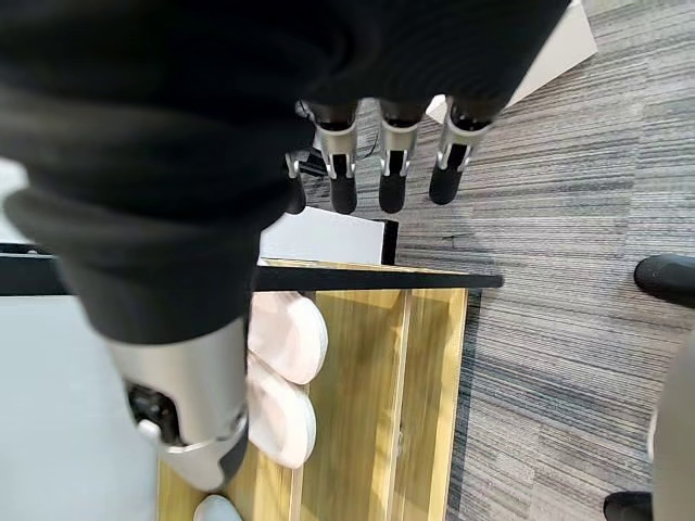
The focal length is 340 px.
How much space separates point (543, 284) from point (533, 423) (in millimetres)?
244

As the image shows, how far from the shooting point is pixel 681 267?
1.476ft

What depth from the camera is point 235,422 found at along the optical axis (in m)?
0.070

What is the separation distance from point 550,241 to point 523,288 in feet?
0.298

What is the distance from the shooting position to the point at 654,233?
1.616 ft

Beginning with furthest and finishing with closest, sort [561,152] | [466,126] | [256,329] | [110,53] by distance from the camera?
1. [561,152]
2. [256,329]
3. [466,126]
4. [110,53]

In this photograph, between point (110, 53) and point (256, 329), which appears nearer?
point (110, 53)

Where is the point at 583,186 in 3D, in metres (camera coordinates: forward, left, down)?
(0.554, -0.407, -0.149)

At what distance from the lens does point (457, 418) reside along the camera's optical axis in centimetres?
69.7

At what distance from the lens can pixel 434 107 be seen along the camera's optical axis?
60.7cm

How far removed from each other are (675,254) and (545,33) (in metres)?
0.606

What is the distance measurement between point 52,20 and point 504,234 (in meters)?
0.702

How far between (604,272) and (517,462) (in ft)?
1.188

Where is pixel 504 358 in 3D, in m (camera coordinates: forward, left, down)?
(0.634, -0.318, 0.151)

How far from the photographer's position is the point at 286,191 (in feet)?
0.192

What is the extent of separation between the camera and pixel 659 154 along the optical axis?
487mm

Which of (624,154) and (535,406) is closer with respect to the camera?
(624,154)

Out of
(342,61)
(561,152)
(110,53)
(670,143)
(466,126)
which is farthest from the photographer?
(561,152)

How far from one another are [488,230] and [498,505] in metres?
0.516

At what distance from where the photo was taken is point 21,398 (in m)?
0.364

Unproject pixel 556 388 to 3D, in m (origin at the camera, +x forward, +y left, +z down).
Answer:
(0.575, -0.376, 0.186)

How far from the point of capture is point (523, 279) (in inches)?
24.22

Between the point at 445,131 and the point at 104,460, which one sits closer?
the point at 445,131
